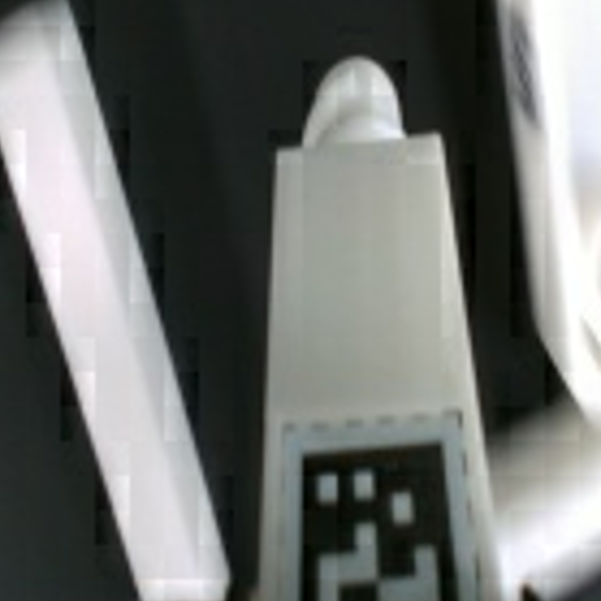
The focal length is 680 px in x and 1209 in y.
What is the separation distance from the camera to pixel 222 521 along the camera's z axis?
269 mm

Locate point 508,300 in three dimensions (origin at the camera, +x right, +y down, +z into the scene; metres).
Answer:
(0.079, 0.000, 0.255)

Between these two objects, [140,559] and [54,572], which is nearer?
[140,559]

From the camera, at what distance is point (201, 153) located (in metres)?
0.241

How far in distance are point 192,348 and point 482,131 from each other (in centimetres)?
11.5

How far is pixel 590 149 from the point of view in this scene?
243 millimetres

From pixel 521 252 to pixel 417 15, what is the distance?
0.065 m

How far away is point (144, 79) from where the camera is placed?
23.6cm

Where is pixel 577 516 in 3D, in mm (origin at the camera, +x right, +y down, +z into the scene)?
(100, 44, 241)

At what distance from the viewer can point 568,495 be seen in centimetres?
24.0

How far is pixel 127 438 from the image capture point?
232mm

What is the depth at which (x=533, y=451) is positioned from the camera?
26.0 centimetres

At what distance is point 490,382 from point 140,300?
13.2 centimetres

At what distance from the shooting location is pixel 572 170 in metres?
0.245

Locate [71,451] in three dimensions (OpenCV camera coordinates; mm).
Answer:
(-85, 32, 260)

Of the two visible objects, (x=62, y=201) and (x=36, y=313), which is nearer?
(x=62, y=201)

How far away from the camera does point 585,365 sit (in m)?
0.232

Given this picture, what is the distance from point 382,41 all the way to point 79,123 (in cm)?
10.1

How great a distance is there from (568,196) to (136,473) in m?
0.154

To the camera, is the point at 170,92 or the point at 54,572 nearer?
the point at 170,92

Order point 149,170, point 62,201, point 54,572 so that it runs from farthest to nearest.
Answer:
point 54,572 → point 149,170 → point 62,201

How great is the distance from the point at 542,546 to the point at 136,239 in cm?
15.8

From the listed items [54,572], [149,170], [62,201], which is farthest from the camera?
[54,572]
